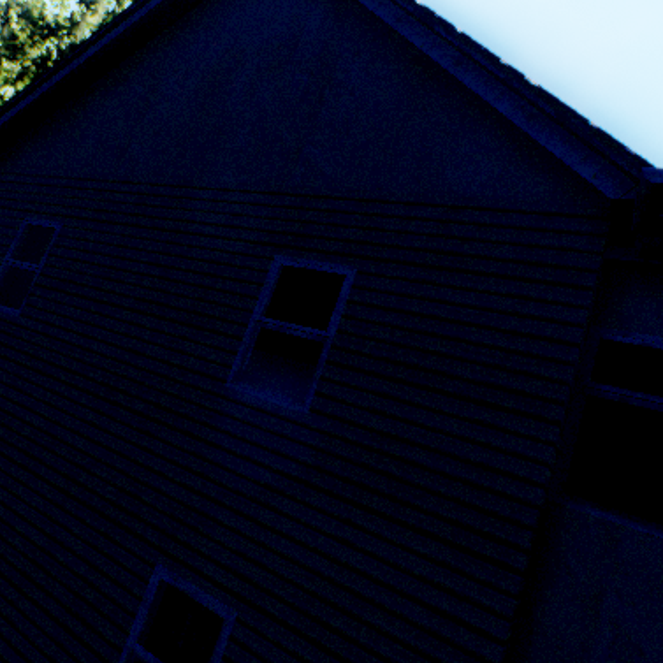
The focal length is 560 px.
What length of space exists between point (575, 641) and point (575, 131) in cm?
401

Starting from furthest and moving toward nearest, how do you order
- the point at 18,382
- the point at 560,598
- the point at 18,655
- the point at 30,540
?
1. the point at 18,382
2. the point at 30,540
3. the point at 18,655
4. the point at 560,598

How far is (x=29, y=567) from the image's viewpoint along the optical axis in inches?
243

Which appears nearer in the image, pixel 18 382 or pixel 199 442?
pixel 199 442

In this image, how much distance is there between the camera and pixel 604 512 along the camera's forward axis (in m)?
4.98

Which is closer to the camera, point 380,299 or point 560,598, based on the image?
point 560,598

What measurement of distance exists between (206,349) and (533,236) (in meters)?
3.51

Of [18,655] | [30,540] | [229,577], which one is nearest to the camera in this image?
[229,577]

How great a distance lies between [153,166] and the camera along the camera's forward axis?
7.74 m

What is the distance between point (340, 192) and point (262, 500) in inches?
134

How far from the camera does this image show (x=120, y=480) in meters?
6.12

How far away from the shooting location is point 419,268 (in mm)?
5684

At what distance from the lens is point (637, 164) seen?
4644 millimetres

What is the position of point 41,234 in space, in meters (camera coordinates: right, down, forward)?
(-6.04, -2.02, 10.84)

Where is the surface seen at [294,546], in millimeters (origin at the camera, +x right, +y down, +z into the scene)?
(-364, 1929, 5193)

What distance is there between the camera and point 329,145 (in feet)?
21.8

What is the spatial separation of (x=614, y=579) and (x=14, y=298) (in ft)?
35.0

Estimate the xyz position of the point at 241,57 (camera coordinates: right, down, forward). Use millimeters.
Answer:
(-1303, -3957, 7819)

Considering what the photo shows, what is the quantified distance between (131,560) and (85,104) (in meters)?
7.43

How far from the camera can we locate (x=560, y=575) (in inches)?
194

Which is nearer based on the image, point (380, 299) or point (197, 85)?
point (380, 299)

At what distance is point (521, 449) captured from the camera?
4.83 metres

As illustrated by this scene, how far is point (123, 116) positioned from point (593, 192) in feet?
22.1
